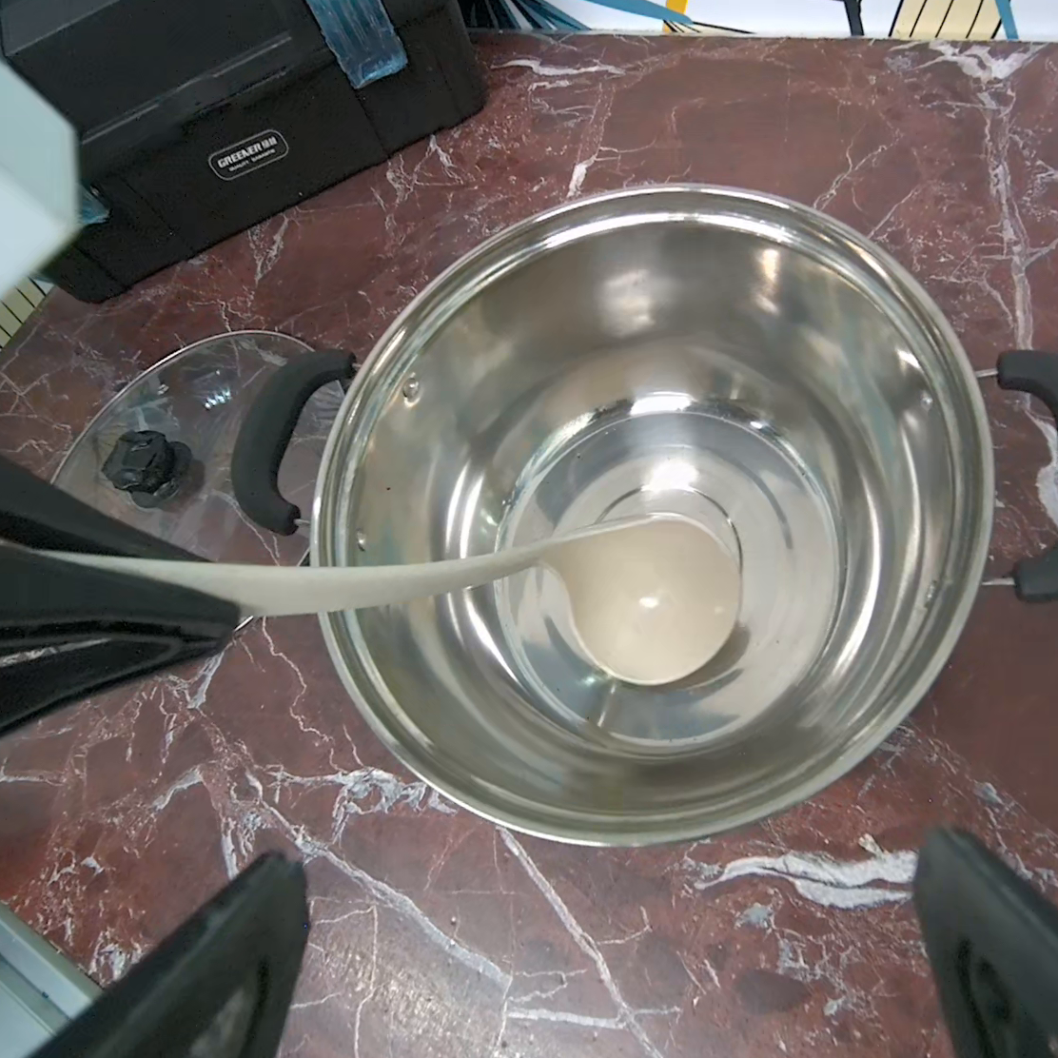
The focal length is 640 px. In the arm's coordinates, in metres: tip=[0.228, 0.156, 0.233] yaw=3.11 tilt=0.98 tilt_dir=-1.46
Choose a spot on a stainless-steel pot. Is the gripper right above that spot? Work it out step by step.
Stainless-steel pot: pixel (690, 352)
Where the gripper would land: (711, 873)
Offset right in the picture ≈ 0.008 m (as if seen from straight overhead; perspective puts the point's pixel left of the landing spot)
Offset up in the picture ≈ 0.225 m
Picture right, in the arm's axes = (cos(yaw), sin(yaw)) = (cos(3.11), sin(3.11)) = (-1.000, 0.032)
Picture up, in the arm's axes = (-sin(yaw), cos(yaw)) = (-0.032, -1.000)
Move = offset right × picture right + offset up × picture up = 0.008 × (-1.000, 0.032) + 0.225 × (-0.032, -1.000) = (-0.015, -0.225) m
Goal = tip + move = (0.228, 0.156) + (-0.015, -0.225) = (0.213, -0.069) m
Length of the move = √((-0.015)² + (-0.225)²) = 0.225 m
Lined up (within 0.02 m)? 0.225 ≥ 0.02, so no
